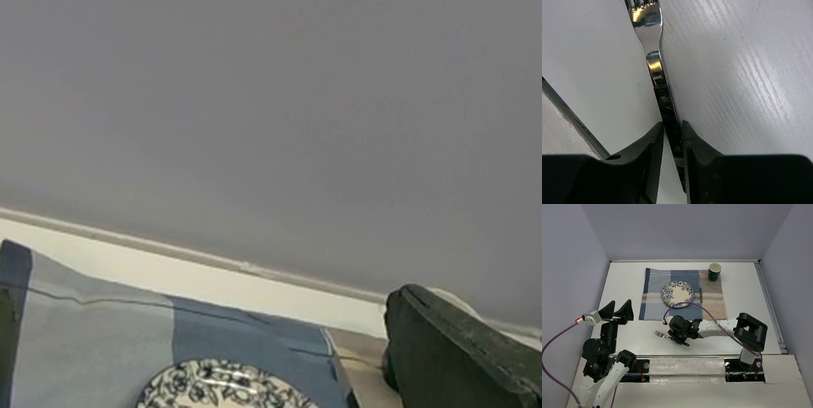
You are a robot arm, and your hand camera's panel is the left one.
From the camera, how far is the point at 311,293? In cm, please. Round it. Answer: 90
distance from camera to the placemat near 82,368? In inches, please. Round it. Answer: 24
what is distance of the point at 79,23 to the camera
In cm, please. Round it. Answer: 68
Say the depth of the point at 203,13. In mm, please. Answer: 708
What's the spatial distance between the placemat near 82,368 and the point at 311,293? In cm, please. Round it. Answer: 38
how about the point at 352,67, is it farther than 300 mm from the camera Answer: yes
